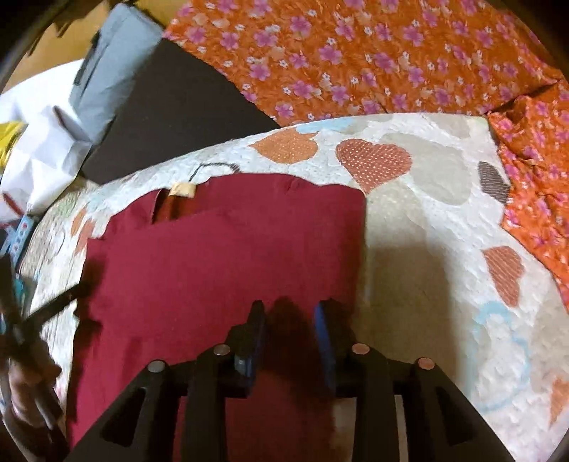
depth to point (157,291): 17 centimeters
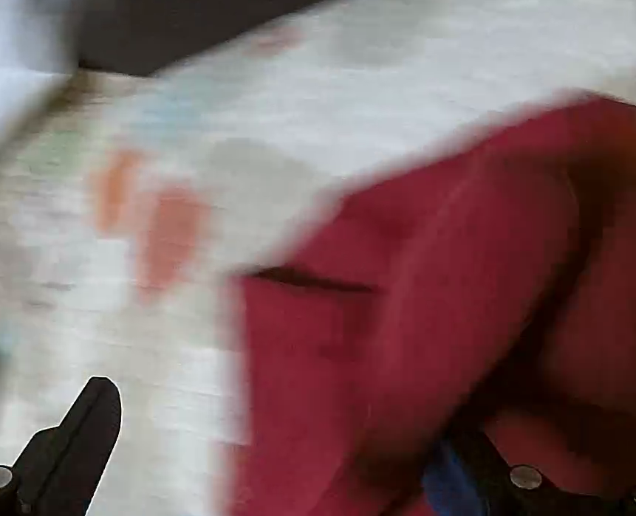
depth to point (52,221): 44 centimeters
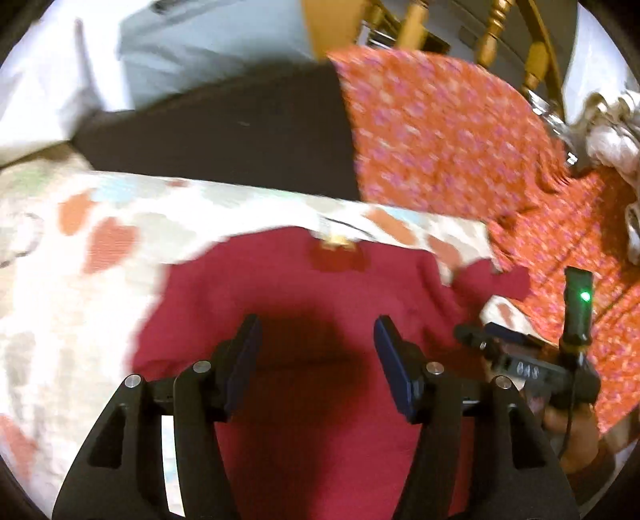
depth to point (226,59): 30 centimeters
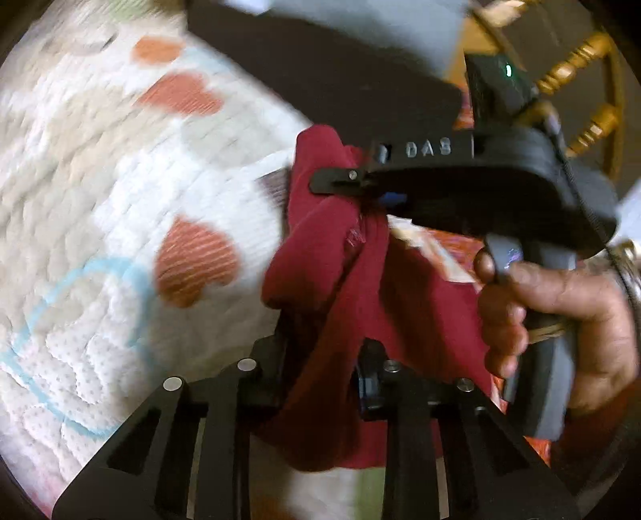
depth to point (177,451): 5 centimeters
